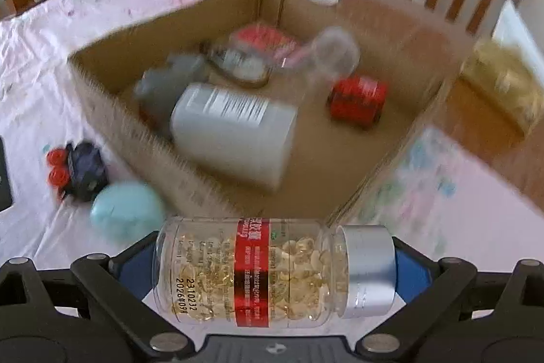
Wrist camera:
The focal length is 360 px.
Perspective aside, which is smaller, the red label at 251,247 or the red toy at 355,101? the red label
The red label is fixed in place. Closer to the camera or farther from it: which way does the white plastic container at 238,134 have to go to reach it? closer
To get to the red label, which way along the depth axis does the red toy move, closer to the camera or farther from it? closer
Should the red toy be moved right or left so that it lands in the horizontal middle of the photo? left
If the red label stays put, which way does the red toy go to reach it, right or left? left
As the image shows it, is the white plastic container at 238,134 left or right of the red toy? left
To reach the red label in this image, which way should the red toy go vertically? down
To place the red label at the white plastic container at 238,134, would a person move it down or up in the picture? up
